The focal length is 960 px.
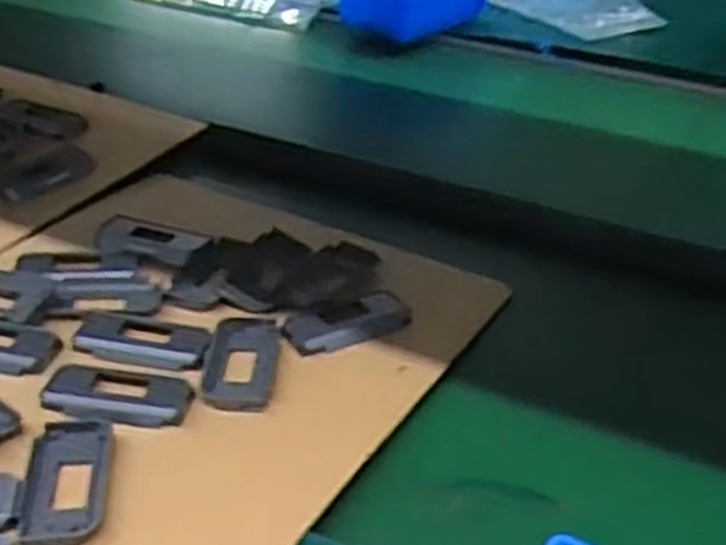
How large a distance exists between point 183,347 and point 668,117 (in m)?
0.538

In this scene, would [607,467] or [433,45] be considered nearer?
[607,467]

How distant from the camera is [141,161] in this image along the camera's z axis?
711 millimetres

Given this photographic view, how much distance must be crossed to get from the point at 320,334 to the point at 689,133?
468mm

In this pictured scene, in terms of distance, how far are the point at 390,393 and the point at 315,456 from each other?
0.062 metres

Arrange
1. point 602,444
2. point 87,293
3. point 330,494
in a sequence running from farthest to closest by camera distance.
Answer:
point 87,293, point 602,444, point 330,494

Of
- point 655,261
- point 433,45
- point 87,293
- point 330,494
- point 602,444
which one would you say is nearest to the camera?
point 330,494

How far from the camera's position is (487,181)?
3.222 feet

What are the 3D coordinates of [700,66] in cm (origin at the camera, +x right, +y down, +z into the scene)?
(35.7, -21.7, 100.7)

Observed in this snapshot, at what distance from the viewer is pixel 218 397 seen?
500mm

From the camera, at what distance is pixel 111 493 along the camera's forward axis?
1.447 ft

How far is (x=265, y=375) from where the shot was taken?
51.8cm

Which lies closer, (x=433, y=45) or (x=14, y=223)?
(x=14, y=223)

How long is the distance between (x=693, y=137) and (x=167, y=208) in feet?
1.554

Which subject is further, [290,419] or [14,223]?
[14,223]

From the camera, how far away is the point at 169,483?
447 mm

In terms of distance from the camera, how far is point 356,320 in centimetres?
55.8

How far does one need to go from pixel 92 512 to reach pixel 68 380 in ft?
0.301

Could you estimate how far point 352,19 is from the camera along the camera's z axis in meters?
0.940

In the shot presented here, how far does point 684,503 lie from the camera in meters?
0.470

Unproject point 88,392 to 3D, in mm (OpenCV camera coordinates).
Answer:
(-140, 61, 491)

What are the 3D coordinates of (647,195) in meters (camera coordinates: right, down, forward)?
(0.264, -0.071, 0.888)

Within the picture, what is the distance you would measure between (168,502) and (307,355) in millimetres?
126
